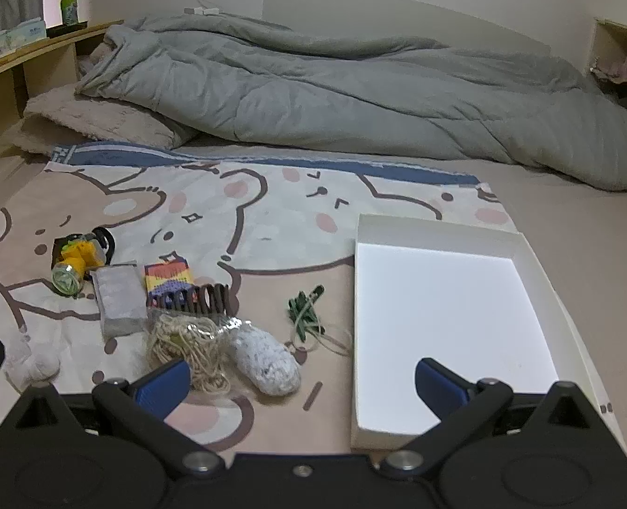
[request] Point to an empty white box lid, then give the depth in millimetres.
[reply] (526, 255), 464 millimeters
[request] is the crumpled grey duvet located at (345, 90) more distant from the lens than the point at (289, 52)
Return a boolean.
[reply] False
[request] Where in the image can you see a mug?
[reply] Not found
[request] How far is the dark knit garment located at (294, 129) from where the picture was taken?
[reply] No dark knit garment in view
